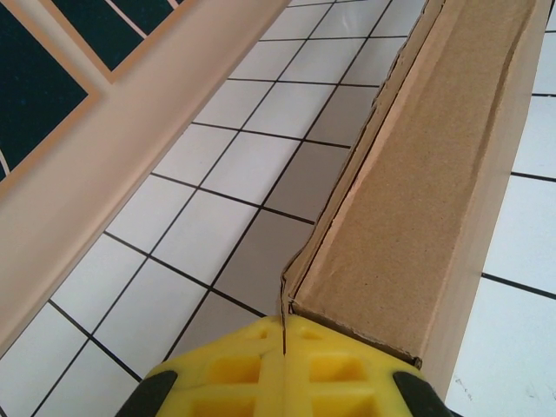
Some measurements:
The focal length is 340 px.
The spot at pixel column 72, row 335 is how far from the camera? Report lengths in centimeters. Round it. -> 36 cm
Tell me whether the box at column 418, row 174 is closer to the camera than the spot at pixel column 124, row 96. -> Yes
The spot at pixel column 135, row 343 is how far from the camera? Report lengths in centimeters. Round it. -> 33 cm
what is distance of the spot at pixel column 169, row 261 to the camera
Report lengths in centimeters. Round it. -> 37 cm
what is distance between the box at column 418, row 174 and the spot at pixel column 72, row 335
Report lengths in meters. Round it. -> 0.39 m
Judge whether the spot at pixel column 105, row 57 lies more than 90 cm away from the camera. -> No
